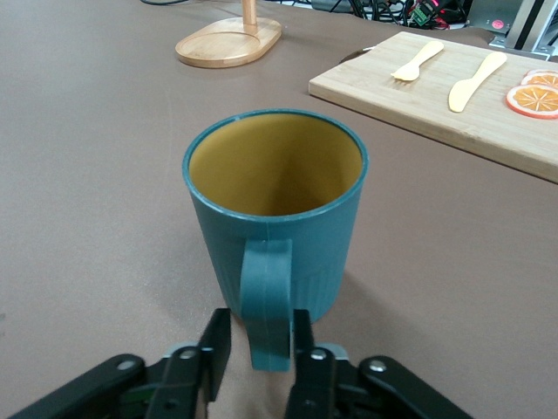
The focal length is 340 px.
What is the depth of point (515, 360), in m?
0.178
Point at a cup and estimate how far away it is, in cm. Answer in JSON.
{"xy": [274, 176], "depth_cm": 20.3}
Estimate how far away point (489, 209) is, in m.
0.260
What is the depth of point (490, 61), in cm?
41.7
